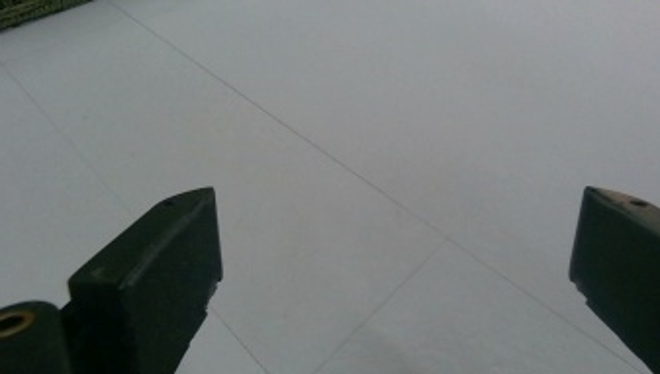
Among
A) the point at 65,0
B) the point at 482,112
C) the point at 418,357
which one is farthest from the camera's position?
the point at 65,0

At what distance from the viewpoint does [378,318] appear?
0.171 metres

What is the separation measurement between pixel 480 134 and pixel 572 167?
0.165ft

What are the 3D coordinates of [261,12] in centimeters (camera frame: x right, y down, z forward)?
(-5.3, -13.6, 33.3)

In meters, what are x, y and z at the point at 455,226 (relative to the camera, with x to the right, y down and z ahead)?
(0.059, 0.018, 0.196)

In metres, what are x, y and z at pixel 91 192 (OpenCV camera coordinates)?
(-0.121, 0.003, 0.223)

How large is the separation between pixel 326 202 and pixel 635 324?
0.147 metres

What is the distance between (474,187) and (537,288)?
58 mm

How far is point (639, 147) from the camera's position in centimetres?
21.9

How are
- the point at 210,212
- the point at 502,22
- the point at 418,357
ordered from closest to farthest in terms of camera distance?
the point at 210,212 → the point at 418,357 → the point at 502,22

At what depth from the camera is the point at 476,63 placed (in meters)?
0.276

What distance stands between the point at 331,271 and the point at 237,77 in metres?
0.156

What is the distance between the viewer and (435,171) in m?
0.218

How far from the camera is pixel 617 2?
31.7 cm

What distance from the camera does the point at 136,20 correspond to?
334mm

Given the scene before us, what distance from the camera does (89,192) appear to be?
22.3 centimetres

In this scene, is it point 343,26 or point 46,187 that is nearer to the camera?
point 46,187

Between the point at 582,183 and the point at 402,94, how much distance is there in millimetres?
113

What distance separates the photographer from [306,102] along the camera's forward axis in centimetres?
25.9

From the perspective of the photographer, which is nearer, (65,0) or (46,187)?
(46,187)

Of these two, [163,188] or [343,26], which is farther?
[343,26]

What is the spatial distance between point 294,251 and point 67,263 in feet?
0.333

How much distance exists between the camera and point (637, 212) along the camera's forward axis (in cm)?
7.8
